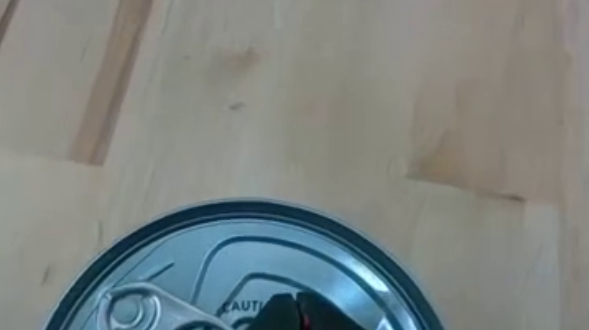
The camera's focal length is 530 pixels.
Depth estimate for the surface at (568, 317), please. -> around 0.144 m
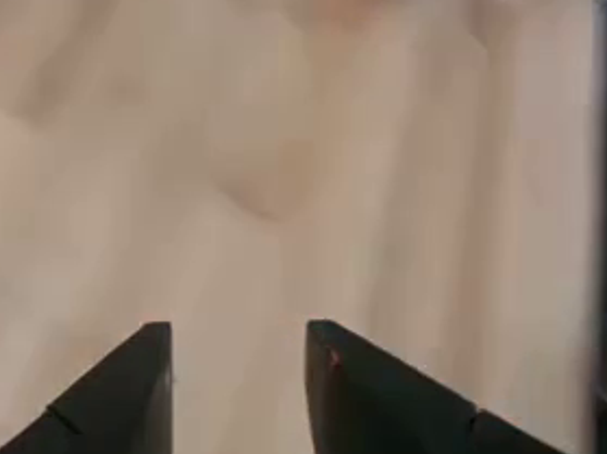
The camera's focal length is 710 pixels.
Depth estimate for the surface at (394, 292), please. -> around 0.373 m
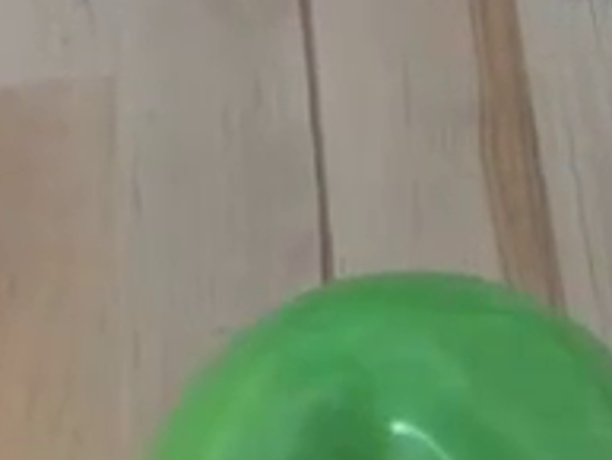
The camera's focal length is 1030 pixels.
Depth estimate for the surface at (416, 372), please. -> around 0.124 m
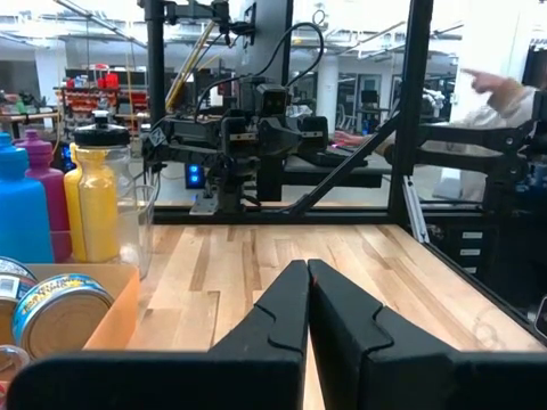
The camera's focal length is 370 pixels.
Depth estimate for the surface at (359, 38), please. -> around 4.434 m
